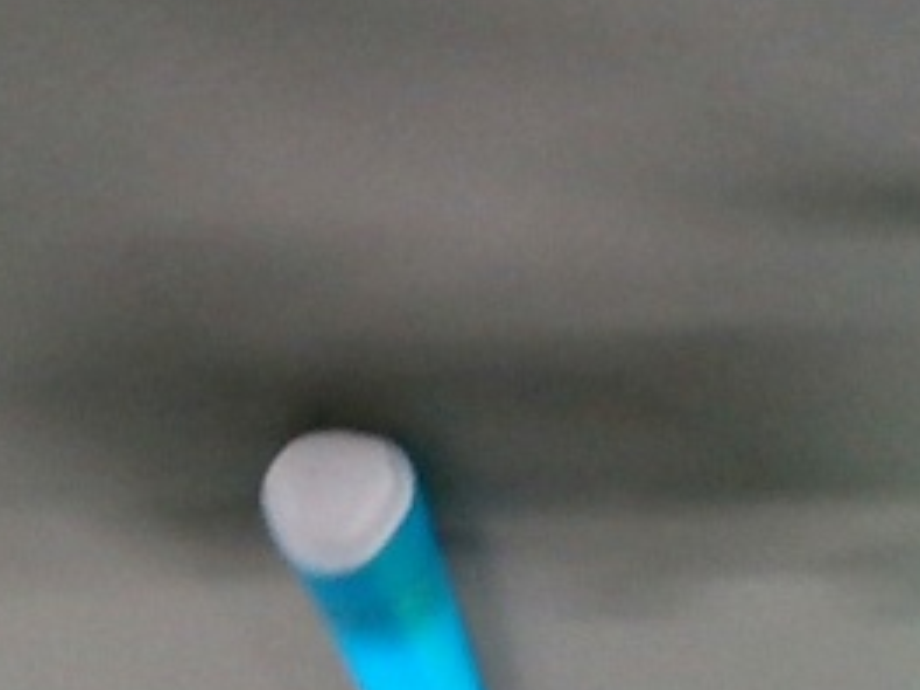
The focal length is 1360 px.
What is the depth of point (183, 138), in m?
0.10
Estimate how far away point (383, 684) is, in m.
0.16
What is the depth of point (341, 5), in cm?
9.1
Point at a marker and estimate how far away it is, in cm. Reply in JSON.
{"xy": [341, 499], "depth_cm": 13.3}
